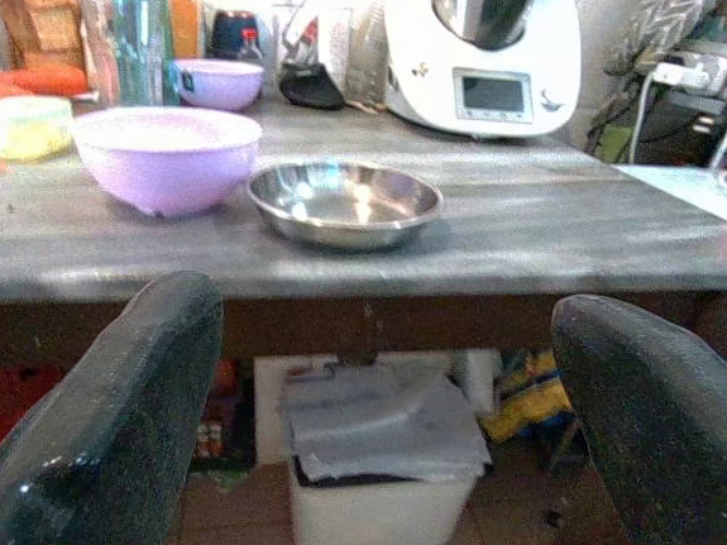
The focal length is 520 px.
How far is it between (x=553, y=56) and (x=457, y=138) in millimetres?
185

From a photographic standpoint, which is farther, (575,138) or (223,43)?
(575,138)

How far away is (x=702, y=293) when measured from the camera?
405 millimetres

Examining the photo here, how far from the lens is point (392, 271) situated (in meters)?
0.353

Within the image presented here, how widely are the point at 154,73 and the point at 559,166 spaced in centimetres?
48.3

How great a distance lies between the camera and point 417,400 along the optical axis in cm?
85.2

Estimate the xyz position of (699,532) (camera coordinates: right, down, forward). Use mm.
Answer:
(41, 32, 64)

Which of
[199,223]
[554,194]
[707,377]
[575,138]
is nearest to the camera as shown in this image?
[707,377]

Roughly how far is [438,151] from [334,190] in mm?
255

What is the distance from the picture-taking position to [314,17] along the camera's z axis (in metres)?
0.796

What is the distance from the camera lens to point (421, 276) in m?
0.355

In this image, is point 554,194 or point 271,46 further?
point 271,46

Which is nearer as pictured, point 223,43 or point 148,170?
point 148,170

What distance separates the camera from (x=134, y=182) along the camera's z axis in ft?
1.126

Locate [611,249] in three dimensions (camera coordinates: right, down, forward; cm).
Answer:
(19.9, -1.8, 41.6)

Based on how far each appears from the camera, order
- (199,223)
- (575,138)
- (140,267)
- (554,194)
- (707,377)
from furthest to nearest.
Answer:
(575,138)
(554,194)
(199,223)
(140,267)
(707,377)

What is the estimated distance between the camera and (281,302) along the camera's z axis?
0.338m

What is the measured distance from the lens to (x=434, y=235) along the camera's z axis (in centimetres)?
40.6

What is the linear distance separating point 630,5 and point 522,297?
0.874 m

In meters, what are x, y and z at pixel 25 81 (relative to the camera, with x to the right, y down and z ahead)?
(-0.437, -0.247, 0.656)

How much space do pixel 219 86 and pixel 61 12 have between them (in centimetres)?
23.8

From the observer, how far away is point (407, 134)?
717 millimetres

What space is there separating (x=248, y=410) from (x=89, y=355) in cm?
93.5
